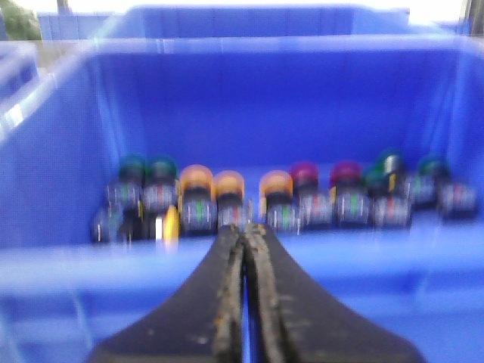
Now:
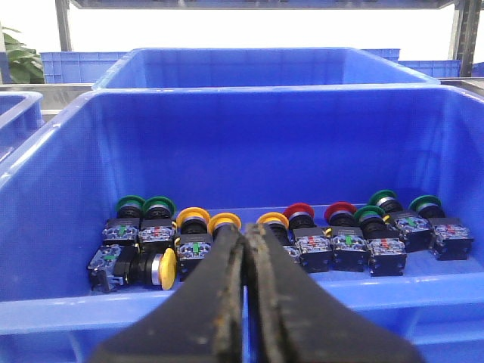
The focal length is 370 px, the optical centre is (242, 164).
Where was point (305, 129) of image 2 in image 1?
[311, 86]
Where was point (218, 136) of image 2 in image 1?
[221, 94]
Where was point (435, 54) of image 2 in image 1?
[447, 9]
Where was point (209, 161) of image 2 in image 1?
[211, 120]
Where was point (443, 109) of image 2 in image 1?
[456, 66]
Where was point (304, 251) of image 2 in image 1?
[308, 209]
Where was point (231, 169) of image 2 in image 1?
[234, 129]
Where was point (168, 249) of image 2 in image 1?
[171, 206]
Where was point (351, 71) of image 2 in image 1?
[360, 26]
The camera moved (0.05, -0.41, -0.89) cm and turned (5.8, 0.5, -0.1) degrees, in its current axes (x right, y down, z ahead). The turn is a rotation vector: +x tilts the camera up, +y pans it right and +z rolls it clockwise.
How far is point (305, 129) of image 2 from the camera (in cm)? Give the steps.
Same point in image 1: (311, 86)
Lens distortion: small
Without the rotation = (311, 86) rotated by (-5.8, -0.5, 0.1) degrees = (307, 125)
Parallax in y = 125 - 129 = -4 px, too small to triangulate
Estimated depth ≈ 44.3 cm
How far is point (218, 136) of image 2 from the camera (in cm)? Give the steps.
Same point in image 1: (221, 94)
Lens distortion: small
Without the rotation = (221, 94) rotated by (-5.8, -0.5, 0.1) degrees = (218, 132)
Parallax in y = 132 - 136 = -4 px, too small to triangulate
Estimated depth ≈ 43.7 cm
